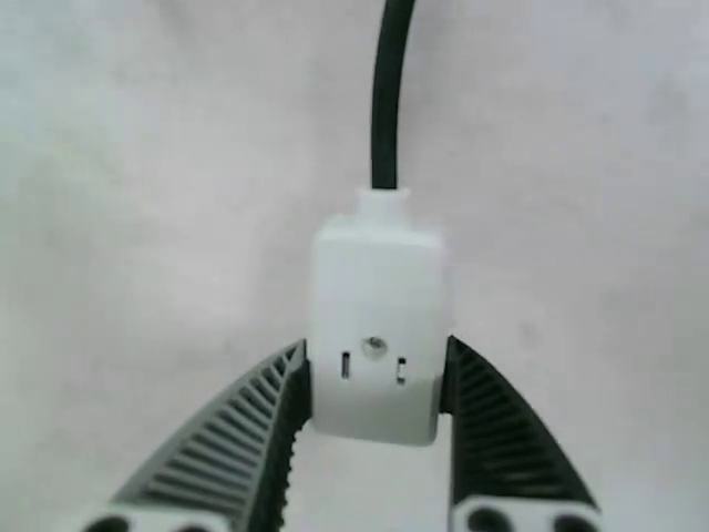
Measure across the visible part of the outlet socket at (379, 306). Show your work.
True size ≈ 5.4 cm
Edge pixels: (376, 441), (382, 190)
Size in the image = √((382 - 376)² + (441 - 190)²) = 251 px
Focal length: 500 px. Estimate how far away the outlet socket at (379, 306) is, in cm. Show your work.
Distance from the camera = focal length × true size / size in the image = 500 × 5.4 / 251 = 10.8 cm
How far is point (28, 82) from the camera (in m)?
0.12
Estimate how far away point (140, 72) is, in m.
0.12
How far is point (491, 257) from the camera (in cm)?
13.6
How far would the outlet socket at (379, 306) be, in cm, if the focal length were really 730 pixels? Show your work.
Distance from the camera = focal length × true size / size in the image = 730 × 5.4 / 251 = 15.7 cm
